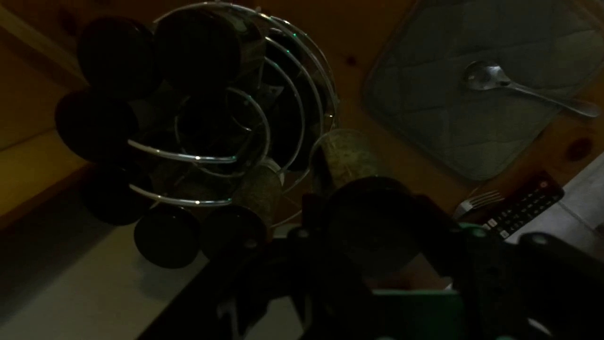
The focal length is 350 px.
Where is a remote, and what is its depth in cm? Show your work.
Position in the image: (523, 205)
Edges: (510, 194), (530, 220)
Size in pixels = √((530 − 510)² + (220 − 194)²) = 33 px
Real size ≈ 4.2 cm
Distance = focal length × real size ÷ size in pixels = 350 × 4.2 ÷ 33 = 44.5 cm
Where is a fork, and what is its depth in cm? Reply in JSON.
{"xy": [479, 201], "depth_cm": 45.2}
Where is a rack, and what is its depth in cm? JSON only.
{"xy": [297, 89], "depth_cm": 28.2}
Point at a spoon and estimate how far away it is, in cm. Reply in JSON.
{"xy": [486, 77], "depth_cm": 37.2}
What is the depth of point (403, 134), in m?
0.425
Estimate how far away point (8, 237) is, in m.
0.332
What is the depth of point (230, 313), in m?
0.095
